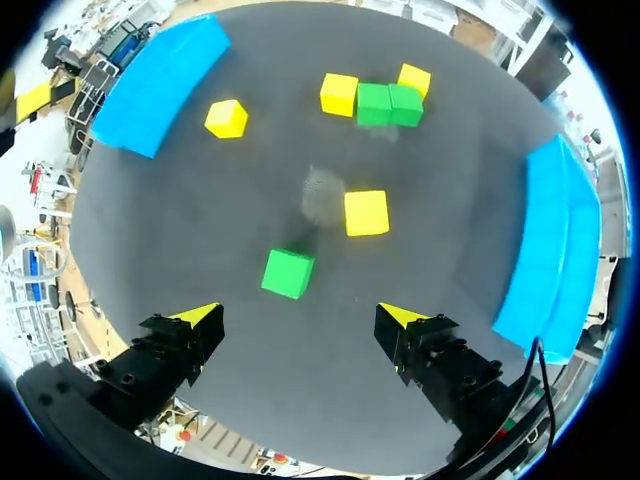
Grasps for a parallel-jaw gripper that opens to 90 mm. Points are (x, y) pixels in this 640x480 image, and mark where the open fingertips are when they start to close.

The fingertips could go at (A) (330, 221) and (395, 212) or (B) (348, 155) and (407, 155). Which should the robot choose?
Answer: A

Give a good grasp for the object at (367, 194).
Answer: [[331, 218], [395, 215]]

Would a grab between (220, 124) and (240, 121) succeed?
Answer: No

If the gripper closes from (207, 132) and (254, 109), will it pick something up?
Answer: Yes

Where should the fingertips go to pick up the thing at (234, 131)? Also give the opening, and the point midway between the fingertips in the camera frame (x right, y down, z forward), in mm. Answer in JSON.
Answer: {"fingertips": [[224, 154], [236, 96]], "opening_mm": 75, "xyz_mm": [-79, -114, 187]}

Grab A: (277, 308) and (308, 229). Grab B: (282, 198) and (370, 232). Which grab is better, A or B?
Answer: A

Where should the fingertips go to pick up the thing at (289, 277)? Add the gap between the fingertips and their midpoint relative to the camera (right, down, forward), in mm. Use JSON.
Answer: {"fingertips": [[263, 261], [322, 280]], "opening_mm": 51, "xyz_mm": [-12, 30, 167]}

